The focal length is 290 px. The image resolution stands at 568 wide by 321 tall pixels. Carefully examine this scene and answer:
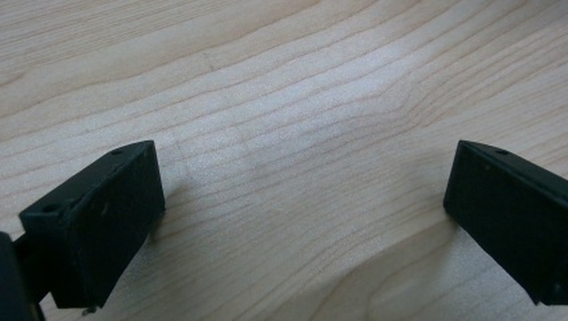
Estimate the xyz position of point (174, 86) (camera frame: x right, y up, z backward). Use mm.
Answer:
(-45, 31, -120)

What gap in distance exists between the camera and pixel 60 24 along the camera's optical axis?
13.2 cm

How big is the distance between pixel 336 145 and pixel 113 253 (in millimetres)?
79

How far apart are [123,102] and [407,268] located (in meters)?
0.122

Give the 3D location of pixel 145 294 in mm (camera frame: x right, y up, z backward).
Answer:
(-44, -43, -92)

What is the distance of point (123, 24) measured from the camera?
13.2cm

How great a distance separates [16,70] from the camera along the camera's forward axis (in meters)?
0.123

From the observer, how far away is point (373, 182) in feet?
0.342

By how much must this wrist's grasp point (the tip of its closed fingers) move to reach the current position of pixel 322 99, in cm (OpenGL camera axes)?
(0.6, 2.7, -0.7)

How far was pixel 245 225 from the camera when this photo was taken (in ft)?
0.328

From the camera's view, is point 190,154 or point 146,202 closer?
point 146,202

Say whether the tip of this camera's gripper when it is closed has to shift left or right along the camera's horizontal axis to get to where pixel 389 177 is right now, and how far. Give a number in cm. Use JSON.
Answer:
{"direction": "right", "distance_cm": 2.8}

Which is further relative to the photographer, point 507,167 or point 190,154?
point 190,154

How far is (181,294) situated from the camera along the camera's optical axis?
0.092m

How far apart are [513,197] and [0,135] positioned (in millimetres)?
169

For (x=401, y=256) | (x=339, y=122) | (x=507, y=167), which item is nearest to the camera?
(x=507, y=167)

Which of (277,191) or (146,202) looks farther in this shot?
(277,191)

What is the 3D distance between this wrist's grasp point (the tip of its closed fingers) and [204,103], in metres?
0.049

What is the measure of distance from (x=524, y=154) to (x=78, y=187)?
0.469 ft

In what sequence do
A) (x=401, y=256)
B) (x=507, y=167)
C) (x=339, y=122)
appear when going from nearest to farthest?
(x=507, y=167), (x=401, y=256), (x=339, y=122)

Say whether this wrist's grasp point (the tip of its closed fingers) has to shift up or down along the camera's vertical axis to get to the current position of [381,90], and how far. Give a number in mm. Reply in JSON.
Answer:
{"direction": "up", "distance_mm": 31}

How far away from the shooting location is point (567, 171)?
105 mm

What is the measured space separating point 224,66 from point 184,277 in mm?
84

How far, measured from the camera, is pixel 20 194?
103 millimetres

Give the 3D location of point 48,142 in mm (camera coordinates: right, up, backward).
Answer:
(-90, 7, -110)

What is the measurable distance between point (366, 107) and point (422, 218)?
4.7cm

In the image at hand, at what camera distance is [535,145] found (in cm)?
10.8
